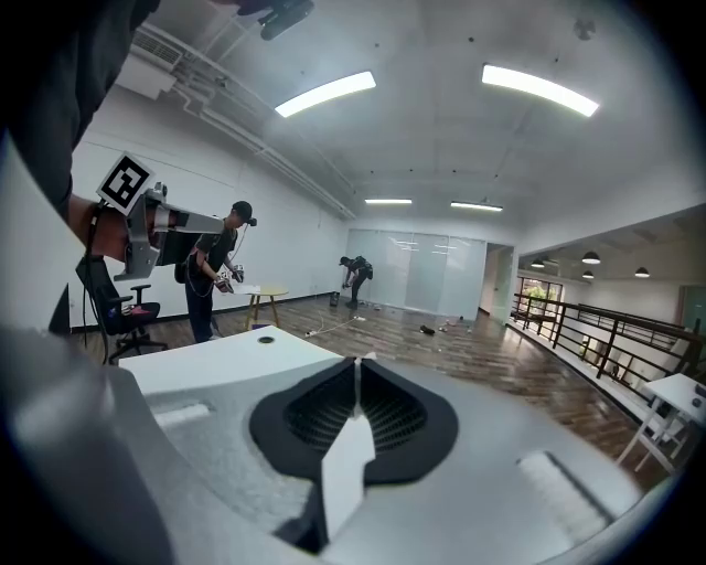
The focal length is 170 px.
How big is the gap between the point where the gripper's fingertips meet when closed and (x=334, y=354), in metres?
0.485

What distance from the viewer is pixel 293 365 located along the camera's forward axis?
1.426 ft

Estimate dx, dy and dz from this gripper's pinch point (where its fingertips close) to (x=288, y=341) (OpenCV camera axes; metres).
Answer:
(-0.255, 0.172, 0.463)

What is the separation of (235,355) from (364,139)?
3.770 metres

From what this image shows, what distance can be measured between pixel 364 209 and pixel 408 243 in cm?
180.1

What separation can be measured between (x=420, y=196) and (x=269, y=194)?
13.120 feet

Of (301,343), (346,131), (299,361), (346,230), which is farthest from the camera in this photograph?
(346,230)

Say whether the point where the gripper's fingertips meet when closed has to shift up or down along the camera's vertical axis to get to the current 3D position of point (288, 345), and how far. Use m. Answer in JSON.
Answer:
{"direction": "down", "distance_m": 0.176}

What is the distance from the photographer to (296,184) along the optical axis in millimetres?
3235

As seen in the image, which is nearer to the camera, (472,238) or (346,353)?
(346,353)

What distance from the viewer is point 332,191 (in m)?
4.172

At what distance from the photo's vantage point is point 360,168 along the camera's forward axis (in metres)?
3.730

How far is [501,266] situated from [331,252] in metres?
5.168

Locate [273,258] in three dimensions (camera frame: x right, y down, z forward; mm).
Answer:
(-1710, -429, 3082)

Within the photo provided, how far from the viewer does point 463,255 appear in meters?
4.151

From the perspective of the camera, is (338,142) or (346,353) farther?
(338,142)

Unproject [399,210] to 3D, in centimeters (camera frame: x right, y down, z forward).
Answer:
(120.3, -210.4, 473.2)

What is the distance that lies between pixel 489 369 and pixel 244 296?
388.7 centimetres

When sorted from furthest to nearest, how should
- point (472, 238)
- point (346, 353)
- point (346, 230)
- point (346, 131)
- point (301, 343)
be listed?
point (346, 230)
point (472, 238)
point (346, 131)
point (346, 353)
point (301, 343)

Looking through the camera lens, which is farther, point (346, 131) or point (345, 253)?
point (345, 253)

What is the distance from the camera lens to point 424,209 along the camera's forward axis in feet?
14.691

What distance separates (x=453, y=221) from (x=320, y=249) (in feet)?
12.441

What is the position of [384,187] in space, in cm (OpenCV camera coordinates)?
(70.5, -266.1, 438.9)

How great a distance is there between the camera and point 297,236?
11.720 ft

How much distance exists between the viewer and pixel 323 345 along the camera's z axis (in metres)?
2.008

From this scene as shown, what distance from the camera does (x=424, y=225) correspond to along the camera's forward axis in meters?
4.502

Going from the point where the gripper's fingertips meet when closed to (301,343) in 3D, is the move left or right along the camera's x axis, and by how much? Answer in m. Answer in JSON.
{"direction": "left", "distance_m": 0.206}
